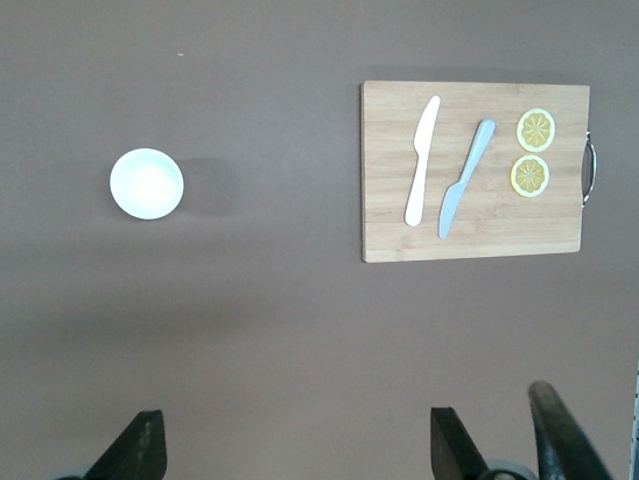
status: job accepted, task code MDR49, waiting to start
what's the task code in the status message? the task code is MDR49.
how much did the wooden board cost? i can't tell the price of the board from a photo.
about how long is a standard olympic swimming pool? 50 metres
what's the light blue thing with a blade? a knife
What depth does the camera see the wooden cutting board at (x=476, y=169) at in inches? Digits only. 24.9
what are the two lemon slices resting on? the lemon slices are on the wooden cutting board.
